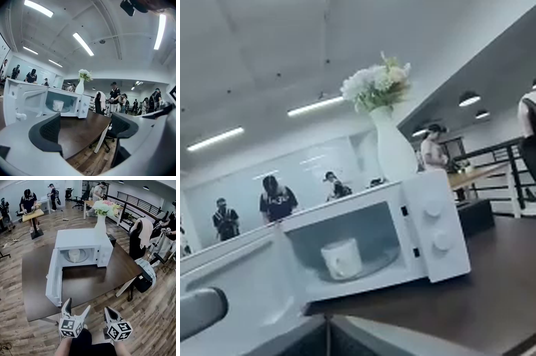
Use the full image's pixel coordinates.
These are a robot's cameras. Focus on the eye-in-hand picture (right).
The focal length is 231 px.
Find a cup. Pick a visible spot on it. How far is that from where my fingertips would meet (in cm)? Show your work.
Where the fingertips would meet: at (315, 311), depth ≈ 10.7 cm
Cup: at (340, 258), depth ≈ 59.6 cm
Ahead = object depth - fingertip depth = 59.6 - 10.7 = 48.9 cm
Right of the fingertips ≈ 3.6 cm
Down from the fingertips ≈ 9.3 cm
Straight-line distance = sqrt(ahead^2 + right^2 + down^2) = sqrt(48.9^2 + 3.6^2 + 9.3^2) = 49.9 cm
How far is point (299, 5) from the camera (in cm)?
274.1
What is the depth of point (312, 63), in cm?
439.5
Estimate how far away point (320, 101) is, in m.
4.470
